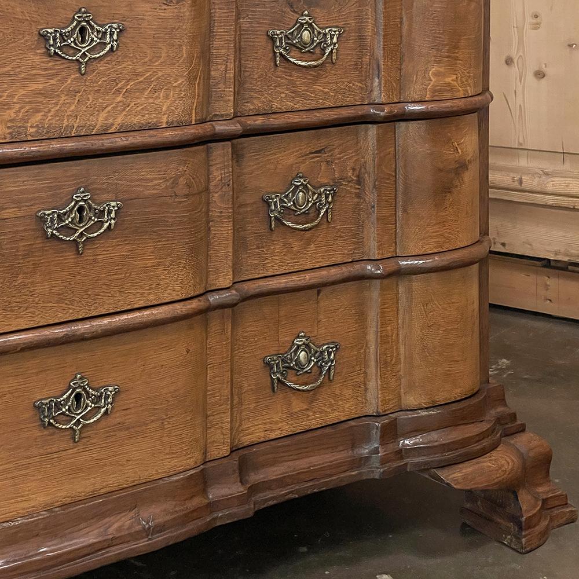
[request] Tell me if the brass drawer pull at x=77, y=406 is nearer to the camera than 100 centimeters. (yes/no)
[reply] No
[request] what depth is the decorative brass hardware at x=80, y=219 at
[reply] About 205.0 centimeters
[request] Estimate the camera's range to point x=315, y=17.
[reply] About 219.9 centimeters
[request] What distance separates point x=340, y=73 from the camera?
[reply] About 224.3 centimeters
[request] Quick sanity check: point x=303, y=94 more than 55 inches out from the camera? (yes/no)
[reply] Yes
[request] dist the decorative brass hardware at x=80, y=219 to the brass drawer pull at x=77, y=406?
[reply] About 25.6 centimeters
